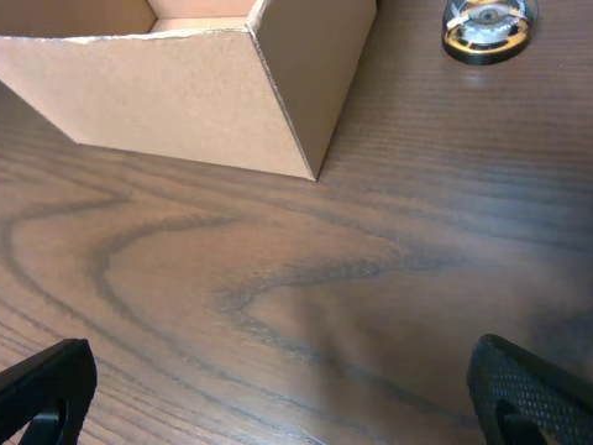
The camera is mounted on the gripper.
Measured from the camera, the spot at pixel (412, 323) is 0.175 metres away.
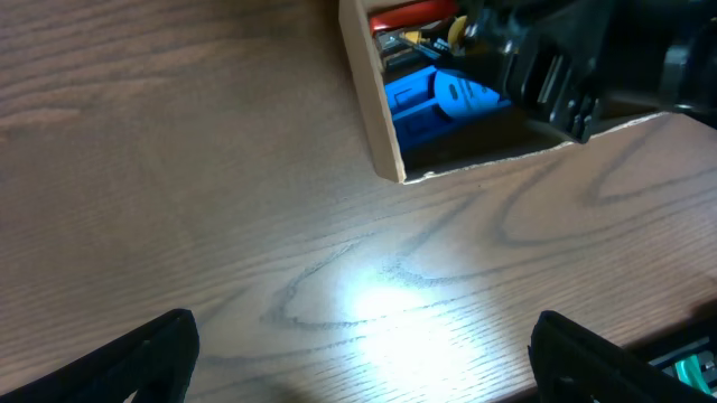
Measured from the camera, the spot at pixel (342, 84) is 0.301 metres away.
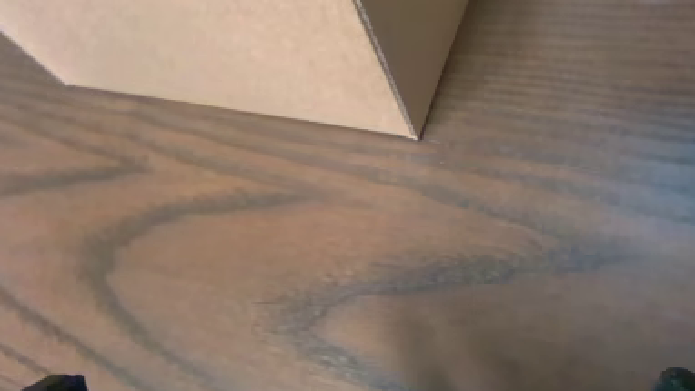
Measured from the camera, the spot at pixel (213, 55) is 0.208 metres away.
